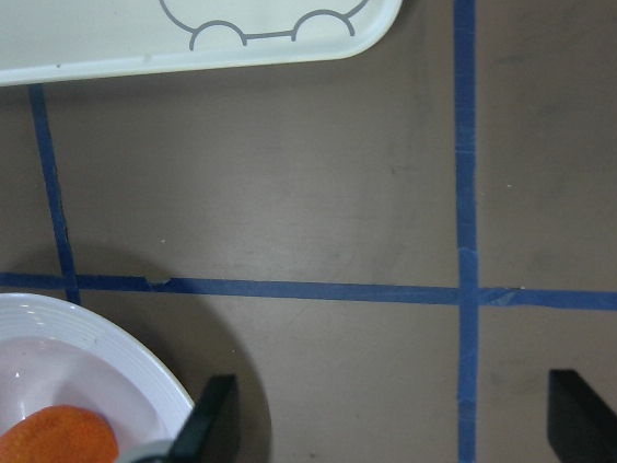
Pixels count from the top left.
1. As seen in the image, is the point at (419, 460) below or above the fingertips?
In the image, the point at (419, 460) is below the fingertips.
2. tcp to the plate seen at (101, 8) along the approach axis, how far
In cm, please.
Looks like 12.3 centimeters.
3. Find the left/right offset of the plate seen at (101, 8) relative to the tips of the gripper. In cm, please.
For the plate seen at (101, 8): 14.6 centimeters to the left.
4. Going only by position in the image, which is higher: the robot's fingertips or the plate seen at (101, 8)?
In the image, the plate seen at (101, 8) appears higher than the robot's fingertips.
